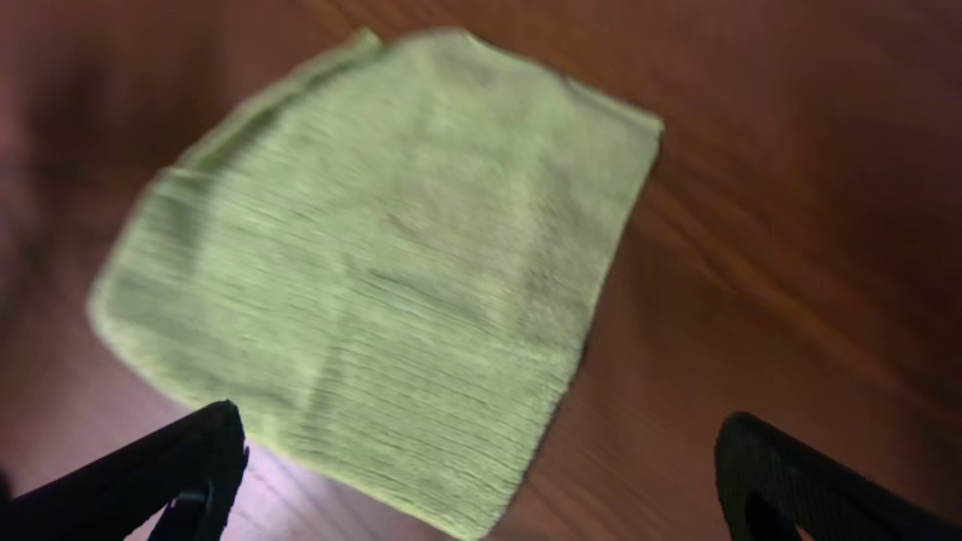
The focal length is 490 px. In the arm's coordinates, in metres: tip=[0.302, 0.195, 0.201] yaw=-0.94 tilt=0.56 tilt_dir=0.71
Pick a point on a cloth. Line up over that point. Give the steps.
Cloth: at (349, 283)
Where the gripper would land: (494, 366)
Offset right in the image ≈ -0.095 m
Offset up in the image ≈ 0.052 m
Image right, in the arm's axes = (cos(yaw), sin(yaw)) = (cos(-0.94), sin(-0.94)) = (0.590, -0.808)
Image up, in the arm's axes = (-sin(yaw), cos(yaw)) = (0.808, 0.590)
Move = offset right · image right + offset up · image up = -0.095 · (0.590, -0.808) + 0.052 · (0.808, 0.590) = (-0.014, 0.107) m
Target = tip + move = (0.302, 0.195) + (-0.014, 0.107) = (0.288, 0.302) m
Length of the move = √((-0.014)² + 0.107²) = 0.108 m
Lined up before the move (within 0.02 m)? 0.108 ≥ 0.02, so no
